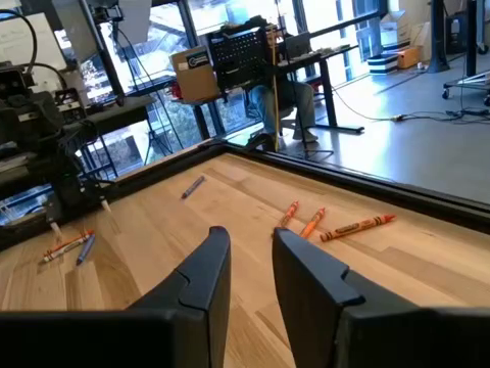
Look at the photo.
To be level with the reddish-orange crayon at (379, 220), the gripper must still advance 10 in.
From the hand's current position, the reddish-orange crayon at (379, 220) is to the right.
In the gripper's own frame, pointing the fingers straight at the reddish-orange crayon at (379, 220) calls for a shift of 7 in right and 5 in down.
